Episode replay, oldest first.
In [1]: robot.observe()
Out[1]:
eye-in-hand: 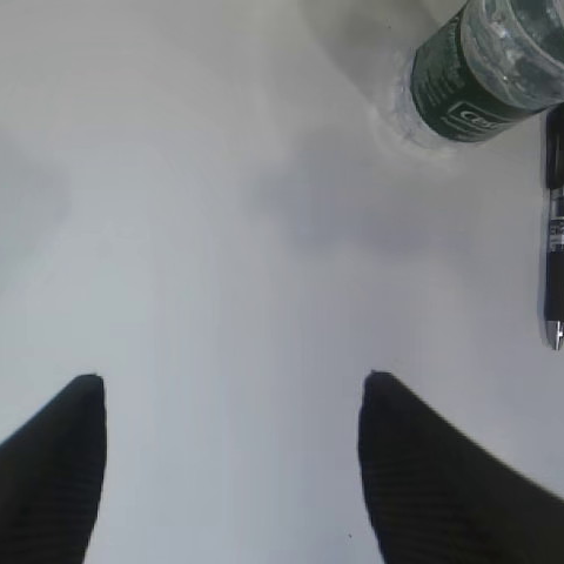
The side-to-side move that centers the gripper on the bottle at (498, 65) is 4 inches to the right.
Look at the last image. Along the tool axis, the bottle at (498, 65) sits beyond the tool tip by 6 inches.
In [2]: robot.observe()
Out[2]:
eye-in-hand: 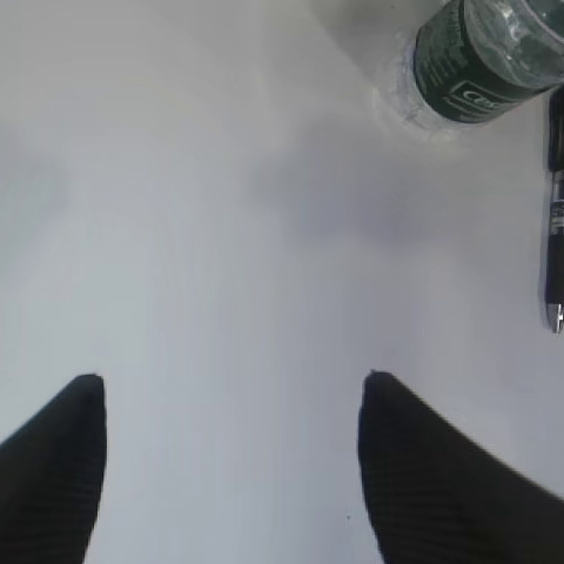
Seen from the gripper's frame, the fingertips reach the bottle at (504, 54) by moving 4 inches to the right, 3 inches up and 6 inches forward.
